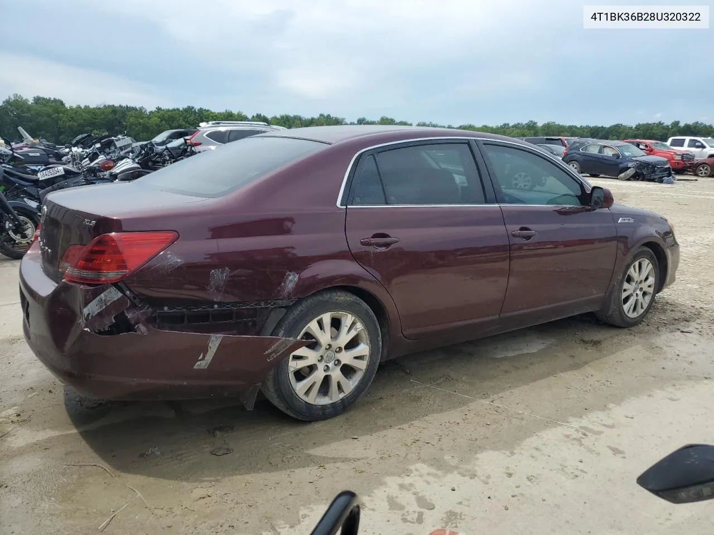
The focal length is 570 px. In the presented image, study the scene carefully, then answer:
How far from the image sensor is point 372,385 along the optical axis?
3.67m

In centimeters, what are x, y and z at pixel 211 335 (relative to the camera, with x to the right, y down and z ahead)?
(-69, 32, 268)

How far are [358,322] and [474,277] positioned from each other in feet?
2.91

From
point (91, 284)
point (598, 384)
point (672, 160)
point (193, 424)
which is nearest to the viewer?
point (91, 284)

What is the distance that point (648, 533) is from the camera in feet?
7.80

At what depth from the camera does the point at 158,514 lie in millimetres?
2373

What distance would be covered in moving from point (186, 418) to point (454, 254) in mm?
1828

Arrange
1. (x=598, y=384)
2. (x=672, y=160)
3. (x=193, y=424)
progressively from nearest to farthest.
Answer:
(x=193, y=424) < (x=598, y=384) < (x=672, y=160)

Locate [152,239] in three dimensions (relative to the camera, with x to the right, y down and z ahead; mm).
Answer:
(-922, -124, 2557)

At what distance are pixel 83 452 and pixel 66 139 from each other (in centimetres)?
5852

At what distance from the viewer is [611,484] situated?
8.80 feet

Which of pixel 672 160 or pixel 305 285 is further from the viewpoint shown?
pixel 672 160

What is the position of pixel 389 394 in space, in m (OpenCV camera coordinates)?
(0.20, 0.79, 3.54)

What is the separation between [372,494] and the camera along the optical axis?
8.37ft

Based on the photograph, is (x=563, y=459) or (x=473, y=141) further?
(x=473, y=141)

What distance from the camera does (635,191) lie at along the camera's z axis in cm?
1697

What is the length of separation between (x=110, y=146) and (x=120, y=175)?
19.4ft

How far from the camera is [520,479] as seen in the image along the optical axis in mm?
2695

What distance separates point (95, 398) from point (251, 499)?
87 cm

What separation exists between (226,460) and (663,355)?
10.9 ft

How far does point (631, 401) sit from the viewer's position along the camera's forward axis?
139 inches

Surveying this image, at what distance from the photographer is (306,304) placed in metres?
2.94

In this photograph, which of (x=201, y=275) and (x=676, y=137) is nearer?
(x=201, y=275)
